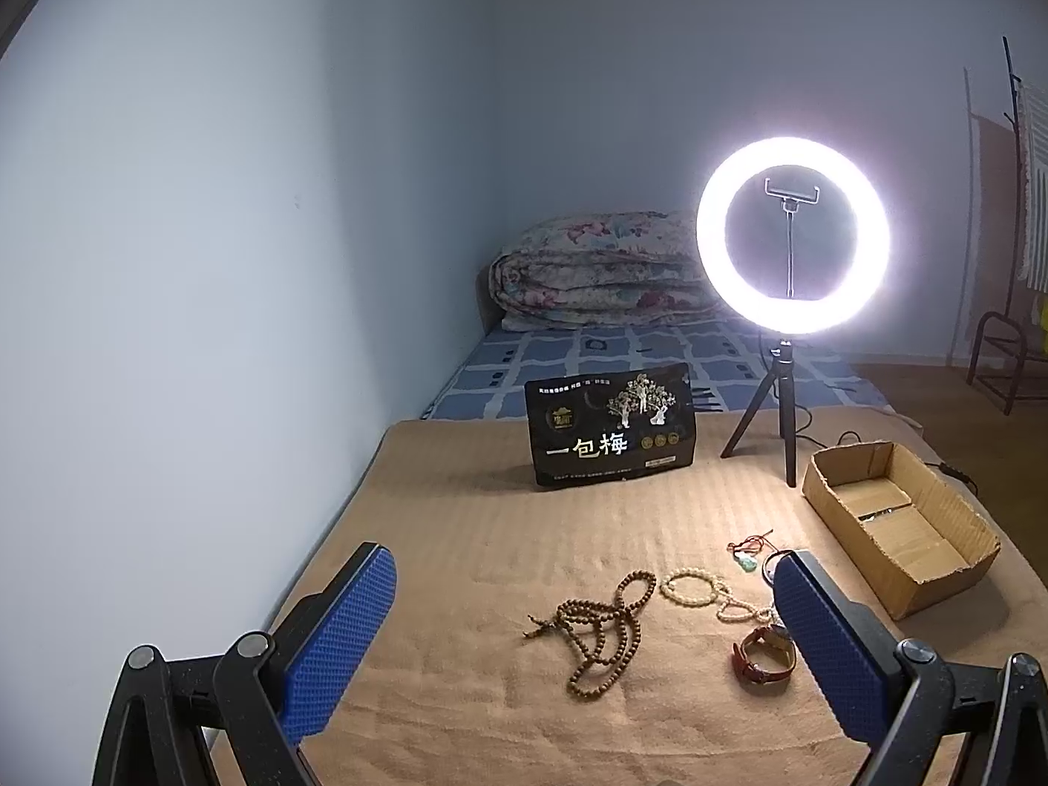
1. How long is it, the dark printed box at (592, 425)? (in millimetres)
236 mm
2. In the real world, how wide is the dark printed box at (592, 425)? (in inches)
5.9 in
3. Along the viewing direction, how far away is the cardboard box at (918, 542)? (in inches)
17.8 in
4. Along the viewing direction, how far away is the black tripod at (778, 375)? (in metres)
0.607 m
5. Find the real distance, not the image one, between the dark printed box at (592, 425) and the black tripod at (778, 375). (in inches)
10.8 in
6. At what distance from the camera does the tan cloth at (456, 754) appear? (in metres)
0.302 m
